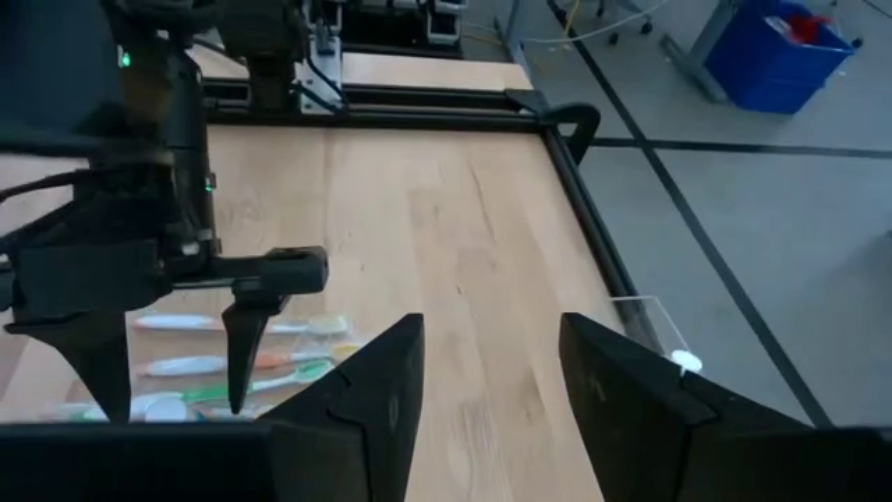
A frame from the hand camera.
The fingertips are 28.7 cm off the work surface.
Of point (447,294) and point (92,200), point (447,294) is lower.
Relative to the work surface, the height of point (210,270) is 16.1 cm.
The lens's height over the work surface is 38.2 cm.
